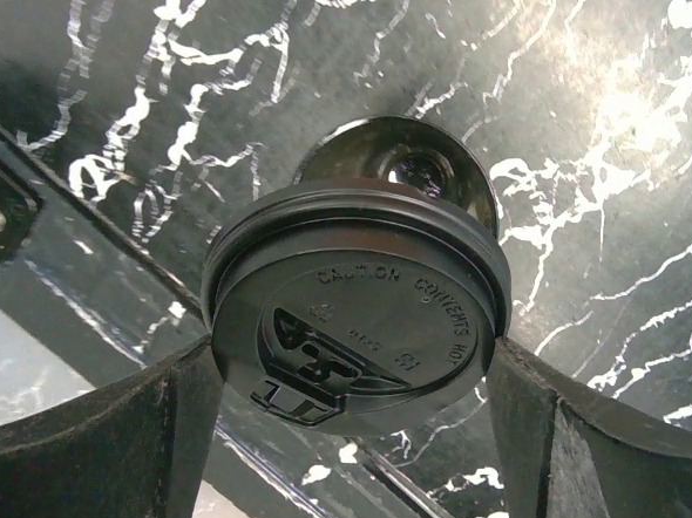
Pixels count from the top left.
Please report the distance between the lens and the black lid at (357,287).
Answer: ~124 mm.
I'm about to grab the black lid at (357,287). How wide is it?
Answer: ~80 mm.
